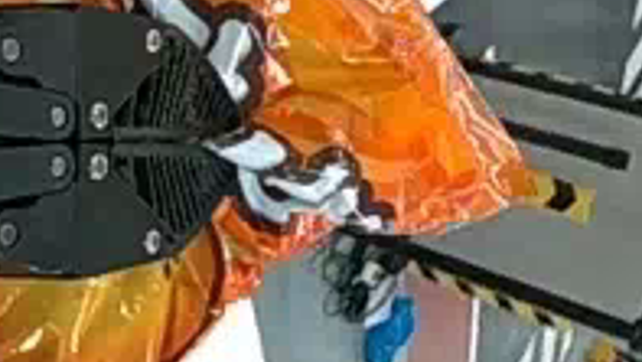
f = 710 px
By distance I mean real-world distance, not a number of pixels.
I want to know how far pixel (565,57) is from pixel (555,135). Somewhere around 250.3 centimeters.
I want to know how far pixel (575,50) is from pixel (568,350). Somewhere around 532.3 centimeters.
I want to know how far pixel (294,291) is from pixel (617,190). Somewhere around 122.8 centimeters.
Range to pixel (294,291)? Roughly 254.5 centimeters.
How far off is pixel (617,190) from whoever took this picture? Approximately 249.3 centimeters.
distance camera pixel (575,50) Estimated at 478.7 centimeters.
